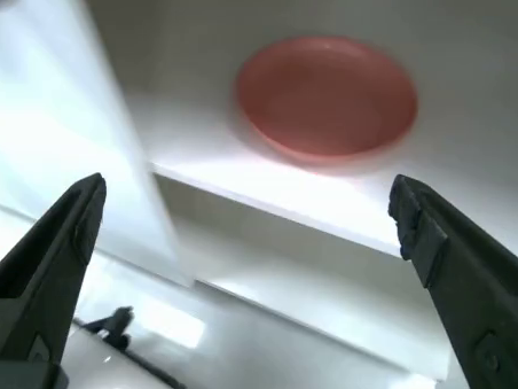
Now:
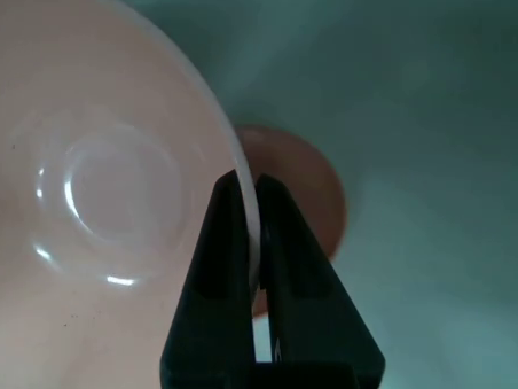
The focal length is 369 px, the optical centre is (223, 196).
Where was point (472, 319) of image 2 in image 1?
[476, 185]
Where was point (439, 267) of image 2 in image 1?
[463, 154]
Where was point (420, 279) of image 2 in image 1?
[449, 159]
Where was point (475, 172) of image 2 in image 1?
[504, 104]
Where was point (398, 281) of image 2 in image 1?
[434, 157]
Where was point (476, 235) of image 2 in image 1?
[493, 141]
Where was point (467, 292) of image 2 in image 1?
[477, 170]
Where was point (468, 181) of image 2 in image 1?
[498, 109]
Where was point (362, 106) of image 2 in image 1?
[436, 45]
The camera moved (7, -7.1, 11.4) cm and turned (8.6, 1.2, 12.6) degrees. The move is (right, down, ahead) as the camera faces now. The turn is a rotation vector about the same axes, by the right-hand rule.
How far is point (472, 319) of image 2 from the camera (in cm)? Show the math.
Same point in image 1: (476, 185)
Lens distortion: small
With the camera's turn undone = (476, 185) rotated by (-8.6, -1.2, -12.6) degrees = (461, 187)
Shift in y = 187 - 319 = -132 px
Pixels from centre = 187 - 196 = -9 px
Depth = (focal length * move down - pixels from centre * move ahead) / shift = (369 * (-7.1) - (-9) * 11.4) / (-132) = (-2619.9 - (-102.6)) / (-132) = -2517.3 / (-132) = 19.1 cm
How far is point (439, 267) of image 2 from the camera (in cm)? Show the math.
Same point in image 1: (463, 154)
Lens distortion: small
With the camera's turn undone = (463, 154) rotated by (-8.6, -1.2, -12.6) degrees = (440, 160)
Shift in y = 160 - 267 = -107 px
Pixels from centre = 160 - 196 = -36 px
Depth = (focal length * move down - pixels from centre * move ahead) / shift = (369 * (-7.1) - (-36) * 11.4) / (-107) = (-2619.9 - (-410.4)) / (-107) = -2209.5 / (-107) = 20.6 cm
